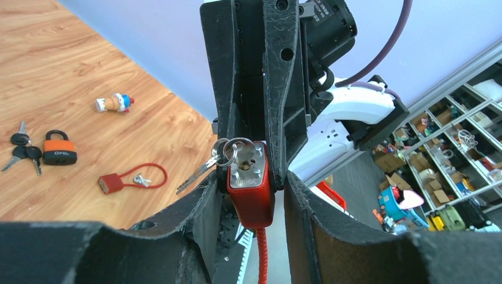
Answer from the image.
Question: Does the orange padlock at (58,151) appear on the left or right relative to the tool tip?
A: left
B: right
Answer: A: left

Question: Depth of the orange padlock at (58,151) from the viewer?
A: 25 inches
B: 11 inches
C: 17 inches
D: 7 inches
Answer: C: 17 inches

